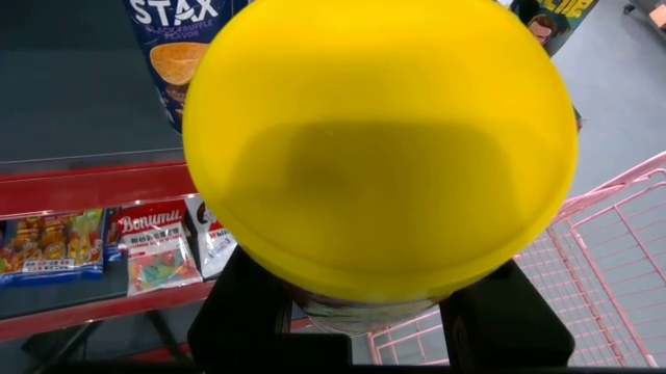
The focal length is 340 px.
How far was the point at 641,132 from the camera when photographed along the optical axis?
1935 mm

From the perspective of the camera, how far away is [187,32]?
22.5 centimetres

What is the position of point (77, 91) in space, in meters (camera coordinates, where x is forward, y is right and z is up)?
(0.325, -0.243, 0.095)

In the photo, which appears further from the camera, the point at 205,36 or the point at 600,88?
the point at 600,88

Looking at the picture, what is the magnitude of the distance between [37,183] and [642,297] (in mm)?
1773

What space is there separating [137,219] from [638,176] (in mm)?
947

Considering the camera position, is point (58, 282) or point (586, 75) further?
point (586, 75)

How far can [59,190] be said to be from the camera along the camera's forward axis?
0.288 m

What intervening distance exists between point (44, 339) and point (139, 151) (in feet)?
2.967

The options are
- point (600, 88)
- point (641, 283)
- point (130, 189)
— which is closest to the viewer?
point (130, 189)

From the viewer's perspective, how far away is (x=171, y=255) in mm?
651

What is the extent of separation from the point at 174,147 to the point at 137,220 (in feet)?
1.387

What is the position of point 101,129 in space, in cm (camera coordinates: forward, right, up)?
(30.7, -20.8, 5.6)

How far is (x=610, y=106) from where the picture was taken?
1.978 m

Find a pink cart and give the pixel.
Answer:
[614, 260]

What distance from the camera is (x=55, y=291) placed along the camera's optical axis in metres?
0.608

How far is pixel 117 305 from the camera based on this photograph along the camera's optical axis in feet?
2.062

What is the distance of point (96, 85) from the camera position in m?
0.332
